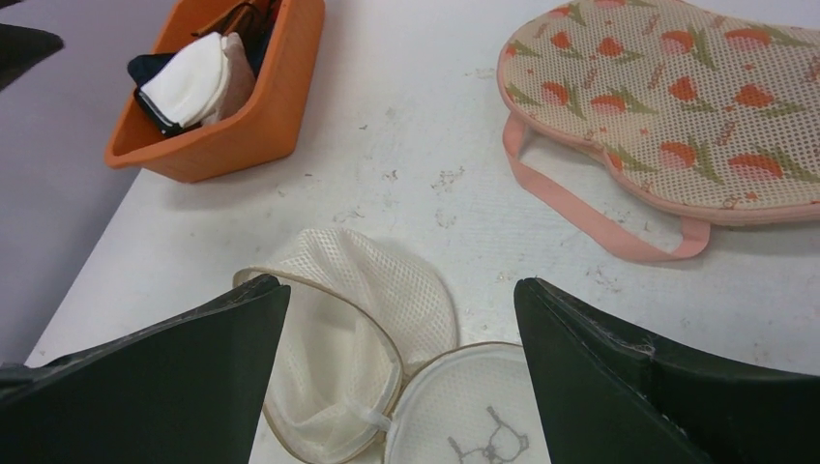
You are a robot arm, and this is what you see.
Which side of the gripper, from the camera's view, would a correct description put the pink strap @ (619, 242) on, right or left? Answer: Right
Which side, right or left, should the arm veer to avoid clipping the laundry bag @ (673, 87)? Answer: Left
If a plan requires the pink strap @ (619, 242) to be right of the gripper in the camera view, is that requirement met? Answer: Yes
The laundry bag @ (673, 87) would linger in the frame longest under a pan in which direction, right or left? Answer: Right
